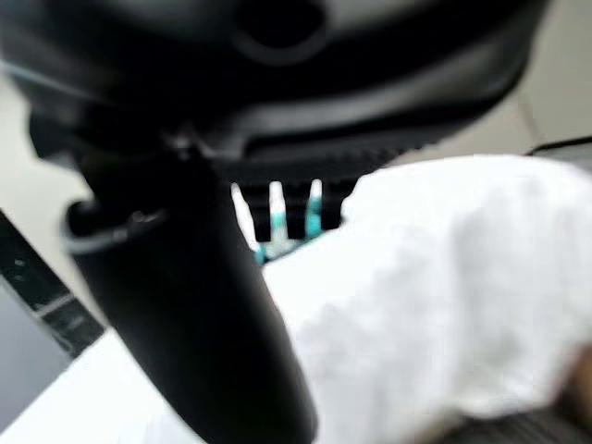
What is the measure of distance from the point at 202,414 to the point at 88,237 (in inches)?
1.81

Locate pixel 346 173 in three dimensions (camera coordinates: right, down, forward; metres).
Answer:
(0.014, -0.016, 0.076)

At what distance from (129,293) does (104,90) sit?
0.037 metres

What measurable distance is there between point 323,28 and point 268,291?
0.059 m

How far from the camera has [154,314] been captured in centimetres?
5.5

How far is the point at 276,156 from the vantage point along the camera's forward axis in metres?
0.063

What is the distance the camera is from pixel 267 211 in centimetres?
12.1

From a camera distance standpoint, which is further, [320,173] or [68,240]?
[320,173]

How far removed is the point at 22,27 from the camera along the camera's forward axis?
0.135ft

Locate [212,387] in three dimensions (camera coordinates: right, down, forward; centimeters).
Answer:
(-1.9, 3.5, 6.2)

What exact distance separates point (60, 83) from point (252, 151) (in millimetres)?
34

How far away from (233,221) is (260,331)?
0.028 m

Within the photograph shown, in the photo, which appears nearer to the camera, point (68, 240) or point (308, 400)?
point (68, 240)

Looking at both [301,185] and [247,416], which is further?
[301,185]

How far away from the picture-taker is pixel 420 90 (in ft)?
0.173

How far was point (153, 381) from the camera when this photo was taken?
0.198 ft

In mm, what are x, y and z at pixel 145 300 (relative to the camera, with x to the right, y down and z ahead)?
(-29, 13, 54)

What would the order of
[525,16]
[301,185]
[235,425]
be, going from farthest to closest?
[301,185] > [235,425] > [525,16]

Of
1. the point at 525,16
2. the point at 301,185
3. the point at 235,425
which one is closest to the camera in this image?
the point at 525,16

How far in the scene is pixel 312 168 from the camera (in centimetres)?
7.1

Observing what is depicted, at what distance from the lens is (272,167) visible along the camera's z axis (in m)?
0.068

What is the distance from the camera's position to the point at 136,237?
51mm
